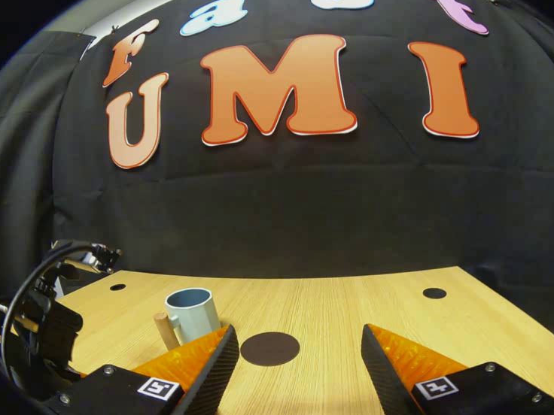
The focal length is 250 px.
> The surface at (352, 342) from the surface at (290, 104), distance?
Around 55.2 cm.
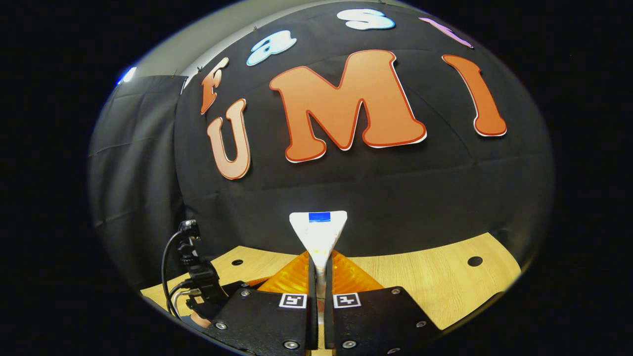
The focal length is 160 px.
> The surface at (255, 121) from the surface at (401, 227), distance?
Around 59.3 cm.
